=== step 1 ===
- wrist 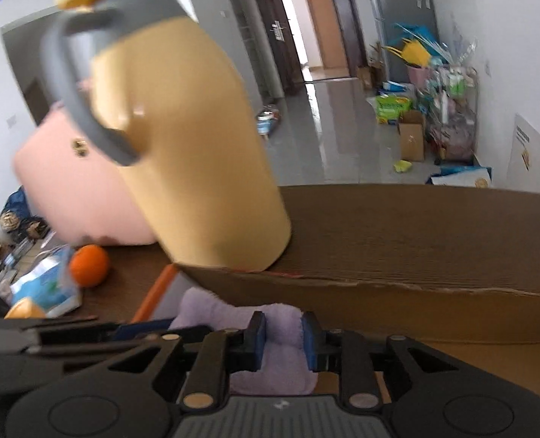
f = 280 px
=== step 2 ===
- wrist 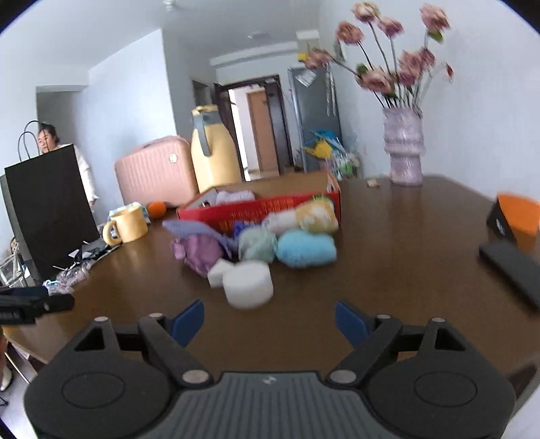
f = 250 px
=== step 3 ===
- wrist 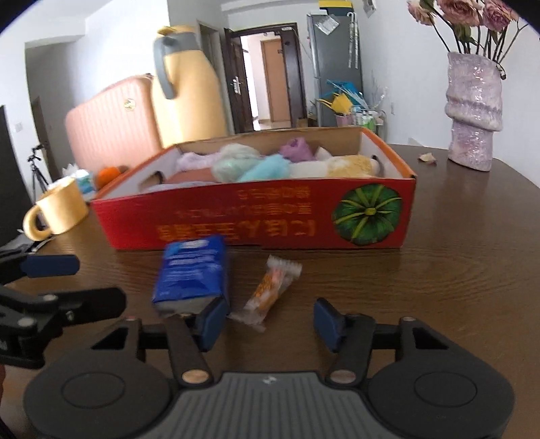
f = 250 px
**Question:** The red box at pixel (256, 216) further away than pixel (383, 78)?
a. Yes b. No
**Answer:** b. No

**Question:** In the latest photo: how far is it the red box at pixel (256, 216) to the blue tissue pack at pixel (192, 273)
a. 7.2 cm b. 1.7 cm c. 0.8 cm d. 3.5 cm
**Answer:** a. 7.2 cm

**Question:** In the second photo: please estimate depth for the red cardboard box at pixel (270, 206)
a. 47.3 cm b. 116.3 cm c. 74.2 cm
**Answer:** a. 47.3 cm

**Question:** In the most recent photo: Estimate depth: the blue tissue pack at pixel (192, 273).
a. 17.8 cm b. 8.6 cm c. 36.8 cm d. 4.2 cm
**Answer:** a. 17.8 cm

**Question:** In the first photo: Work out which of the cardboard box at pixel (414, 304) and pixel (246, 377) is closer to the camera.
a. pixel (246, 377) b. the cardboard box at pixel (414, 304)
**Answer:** a. pixel (246, 377)

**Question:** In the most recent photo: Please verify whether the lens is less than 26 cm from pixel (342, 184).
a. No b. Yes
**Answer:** b. Yes

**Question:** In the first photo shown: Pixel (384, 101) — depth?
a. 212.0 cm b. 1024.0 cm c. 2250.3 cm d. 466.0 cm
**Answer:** a. 212.0 cm

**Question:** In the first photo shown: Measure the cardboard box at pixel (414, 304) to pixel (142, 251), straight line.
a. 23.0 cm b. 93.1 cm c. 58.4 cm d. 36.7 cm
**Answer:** d. 36.7 cm

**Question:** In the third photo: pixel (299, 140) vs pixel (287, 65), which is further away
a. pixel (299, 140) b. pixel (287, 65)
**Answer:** b. pixel (287, 65)

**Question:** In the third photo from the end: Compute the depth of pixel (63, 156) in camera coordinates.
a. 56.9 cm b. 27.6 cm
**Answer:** b. 27.6 cm

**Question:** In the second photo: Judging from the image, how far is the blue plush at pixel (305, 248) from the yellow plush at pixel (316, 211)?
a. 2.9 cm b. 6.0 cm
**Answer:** b. 6.0 cm

